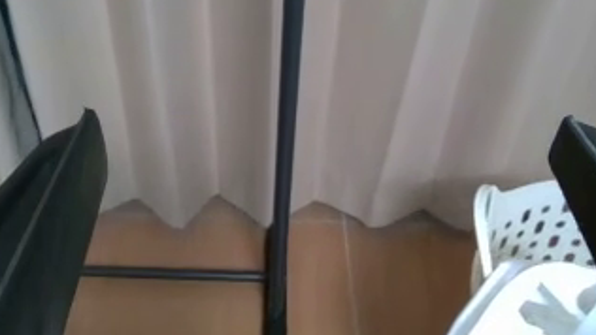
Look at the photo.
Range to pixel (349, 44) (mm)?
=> about 965 millimeters
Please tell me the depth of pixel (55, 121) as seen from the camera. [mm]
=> about 953 millimeters
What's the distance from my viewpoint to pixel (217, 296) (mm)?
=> about 1043 millimeters
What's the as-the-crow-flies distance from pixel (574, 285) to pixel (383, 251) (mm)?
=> about 544 millimeters
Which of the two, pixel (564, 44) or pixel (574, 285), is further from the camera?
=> pixel (564, 44)
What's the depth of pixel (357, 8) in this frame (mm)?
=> about 924 millimeters
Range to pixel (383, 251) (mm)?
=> about 1152 millimeters
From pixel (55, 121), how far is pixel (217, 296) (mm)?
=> about 390 millimeters
